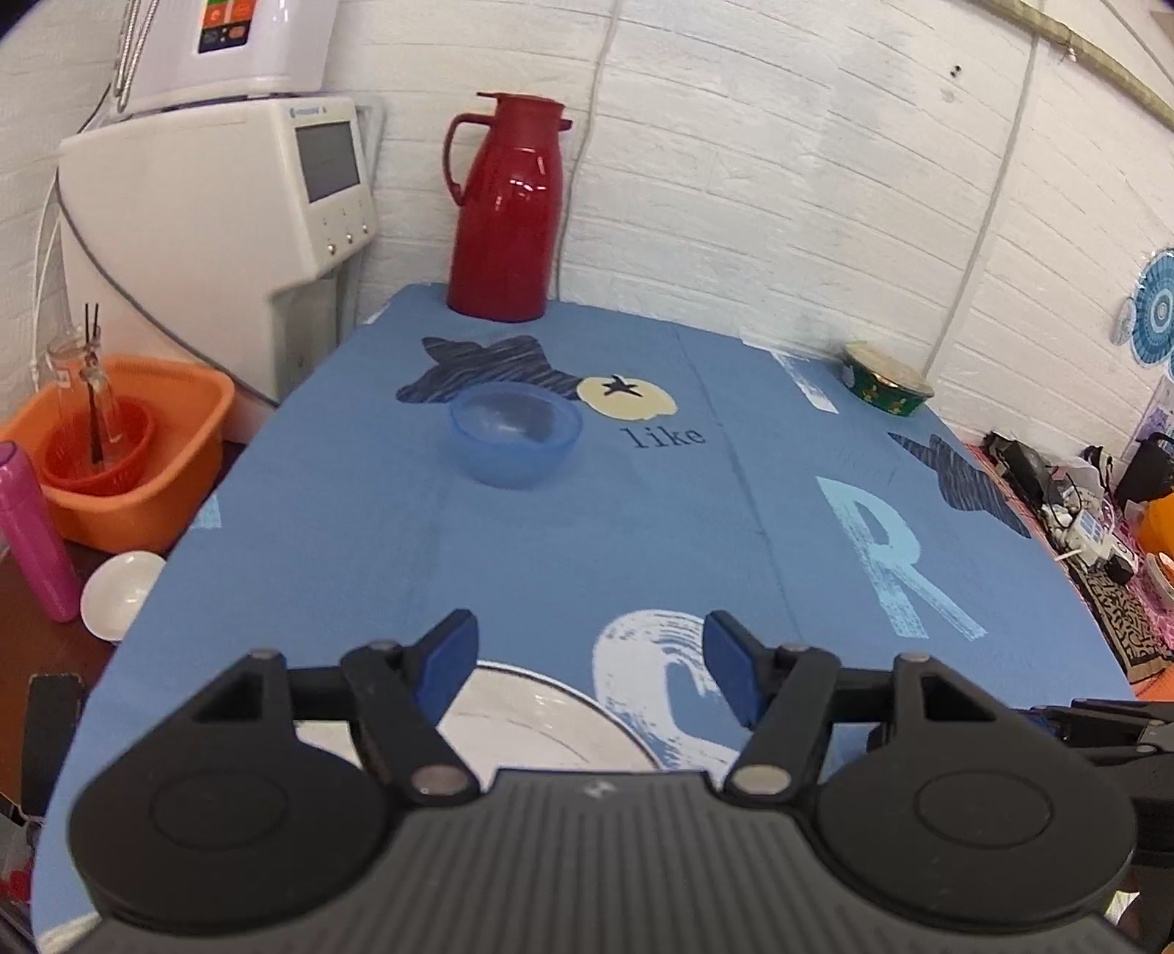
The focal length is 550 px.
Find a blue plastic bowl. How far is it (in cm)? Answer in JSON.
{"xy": [532, 428], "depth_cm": 45.4}
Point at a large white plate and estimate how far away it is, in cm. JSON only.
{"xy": [511, 717], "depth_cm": 22.4}
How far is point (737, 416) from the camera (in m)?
0.586
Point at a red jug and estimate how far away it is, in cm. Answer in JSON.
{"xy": [511, 197], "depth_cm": 59.3}
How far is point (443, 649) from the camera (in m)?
0.110
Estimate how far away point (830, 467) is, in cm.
54.9
